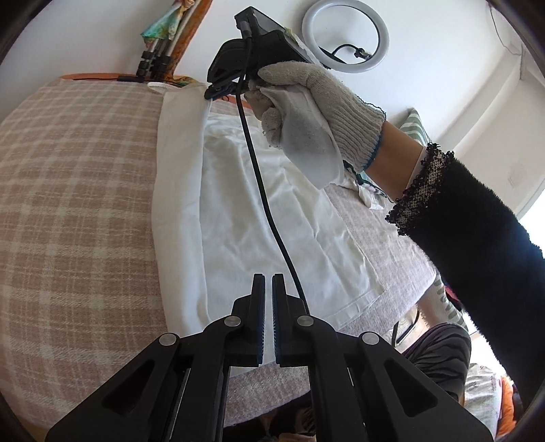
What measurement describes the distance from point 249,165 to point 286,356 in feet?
0.886

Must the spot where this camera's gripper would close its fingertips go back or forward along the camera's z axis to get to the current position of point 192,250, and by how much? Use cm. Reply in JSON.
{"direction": "forward", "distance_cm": 3.2}

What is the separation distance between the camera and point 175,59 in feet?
1.092

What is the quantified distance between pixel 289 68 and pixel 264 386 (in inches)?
10.53

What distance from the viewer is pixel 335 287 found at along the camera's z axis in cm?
23.3

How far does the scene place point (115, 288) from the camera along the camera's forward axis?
0.118m

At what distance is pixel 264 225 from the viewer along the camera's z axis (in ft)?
0.762

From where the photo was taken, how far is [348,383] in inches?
1.78

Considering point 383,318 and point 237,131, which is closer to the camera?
point 383,318

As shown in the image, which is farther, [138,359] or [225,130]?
[225,130]

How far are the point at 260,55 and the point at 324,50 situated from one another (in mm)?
426

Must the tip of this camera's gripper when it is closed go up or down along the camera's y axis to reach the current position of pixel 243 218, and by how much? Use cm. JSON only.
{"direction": "up", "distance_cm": 4.2}

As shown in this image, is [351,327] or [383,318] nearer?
[351,327]

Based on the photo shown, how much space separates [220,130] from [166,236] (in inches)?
9.51

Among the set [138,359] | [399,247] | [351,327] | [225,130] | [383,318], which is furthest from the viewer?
[399,247]

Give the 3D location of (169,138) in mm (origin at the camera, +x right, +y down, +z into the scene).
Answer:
(-126, -109, 226)

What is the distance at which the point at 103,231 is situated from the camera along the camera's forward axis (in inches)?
5.30

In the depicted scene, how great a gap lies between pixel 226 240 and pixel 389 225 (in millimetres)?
481

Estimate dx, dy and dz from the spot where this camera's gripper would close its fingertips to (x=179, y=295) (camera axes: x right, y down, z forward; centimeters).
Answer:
(-6.5, 1.7, 0.7)

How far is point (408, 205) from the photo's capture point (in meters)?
0.147

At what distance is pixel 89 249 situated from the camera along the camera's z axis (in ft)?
0.394

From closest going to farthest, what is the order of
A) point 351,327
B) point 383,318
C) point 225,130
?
point 351,327, point 383,318, point 225,130

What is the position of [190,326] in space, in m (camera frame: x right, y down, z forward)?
(-0.055, 0.072, 0.128)

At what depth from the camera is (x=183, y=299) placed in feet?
0.450

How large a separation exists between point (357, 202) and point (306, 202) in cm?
21.2

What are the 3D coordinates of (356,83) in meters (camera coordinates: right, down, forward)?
(0.311, -0.506, 0.570)

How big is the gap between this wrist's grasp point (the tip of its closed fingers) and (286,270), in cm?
8.3
